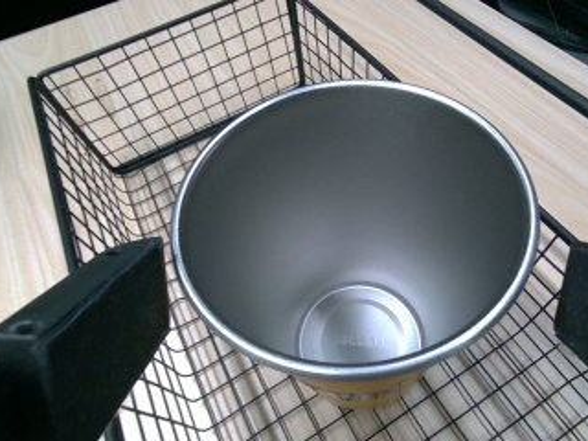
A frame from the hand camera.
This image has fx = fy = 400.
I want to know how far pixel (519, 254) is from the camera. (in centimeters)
8.5 cm.
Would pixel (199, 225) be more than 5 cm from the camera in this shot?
Yep.
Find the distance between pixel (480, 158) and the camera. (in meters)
0.106 m.
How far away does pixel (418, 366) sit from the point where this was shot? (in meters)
0.071 m.
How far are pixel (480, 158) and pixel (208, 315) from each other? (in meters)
0.081 m.
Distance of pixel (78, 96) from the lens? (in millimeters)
326 mm.
